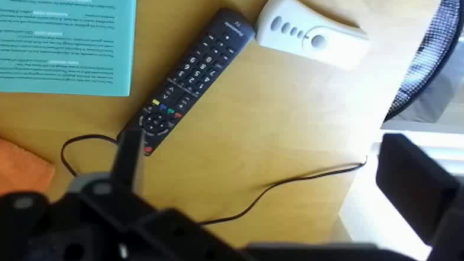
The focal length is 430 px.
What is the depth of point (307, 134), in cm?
58.2
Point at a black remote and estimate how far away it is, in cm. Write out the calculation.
Location: (226, 37)
Edge pixels: (174, 67), (203, 93)
Span in pixels = sqrt((203 - 174)^2 + (93 - 67)^2) = 39 px
Physical span: about 4.6 cm
Distance from the camera = focal length * physical span / span in pixels = 430 * 4.6 / 39 = 50.7 cm
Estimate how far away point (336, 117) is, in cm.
57.0
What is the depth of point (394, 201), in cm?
14.6
